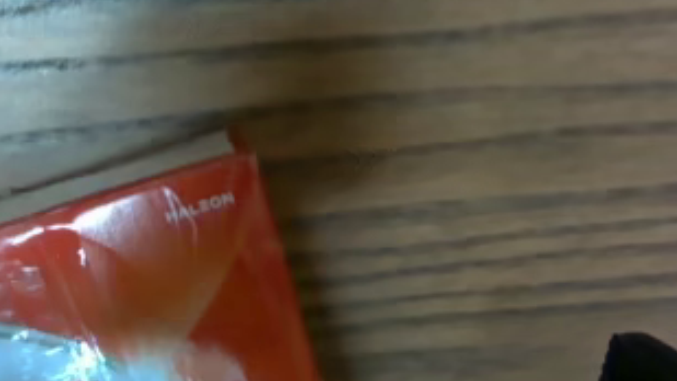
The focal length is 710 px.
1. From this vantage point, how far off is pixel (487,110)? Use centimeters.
~13 cm
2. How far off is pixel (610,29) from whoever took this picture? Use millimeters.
~129 mm
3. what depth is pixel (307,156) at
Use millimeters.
~123 mm
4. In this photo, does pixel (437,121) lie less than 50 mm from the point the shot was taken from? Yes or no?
No
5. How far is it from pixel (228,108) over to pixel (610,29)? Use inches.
~3 in
